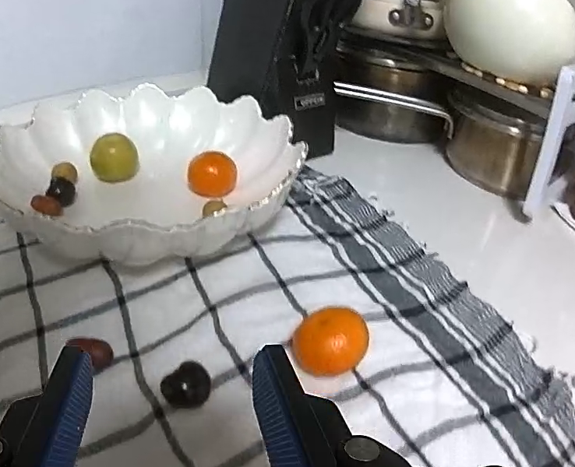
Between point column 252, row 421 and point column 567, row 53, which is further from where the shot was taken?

point column 567, row 53

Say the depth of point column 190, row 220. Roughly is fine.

roughly 41 centimetres

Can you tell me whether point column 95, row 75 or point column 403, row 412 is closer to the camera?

point column 403, row 412

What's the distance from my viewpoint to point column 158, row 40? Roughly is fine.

roughly 55 centimetres

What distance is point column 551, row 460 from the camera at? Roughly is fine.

roughly 25 centimetres

